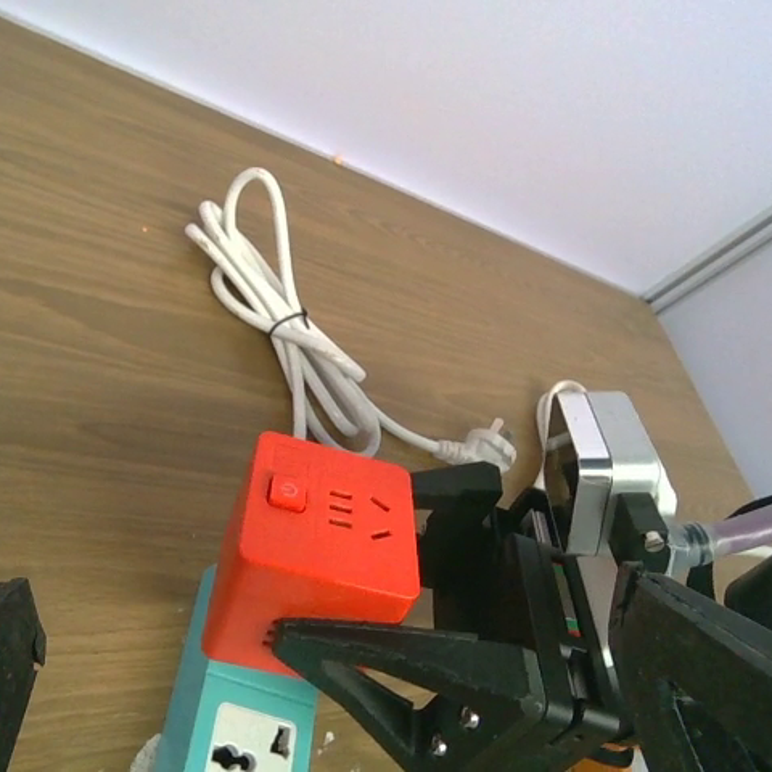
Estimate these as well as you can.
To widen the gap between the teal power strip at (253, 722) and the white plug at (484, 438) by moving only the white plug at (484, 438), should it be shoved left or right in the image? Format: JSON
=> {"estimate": "right"}
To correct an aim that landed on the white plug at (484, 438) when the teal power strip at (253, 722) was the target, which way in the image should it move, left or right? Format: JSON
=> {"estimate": "left"}
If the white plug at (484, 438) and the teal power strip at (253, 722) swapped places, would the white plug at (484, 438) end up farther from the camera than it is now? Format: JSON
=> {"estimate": "no"}
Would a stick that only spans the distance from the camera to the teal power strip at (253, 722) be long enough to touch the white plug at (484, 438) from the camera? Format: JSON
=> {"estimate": "no"}
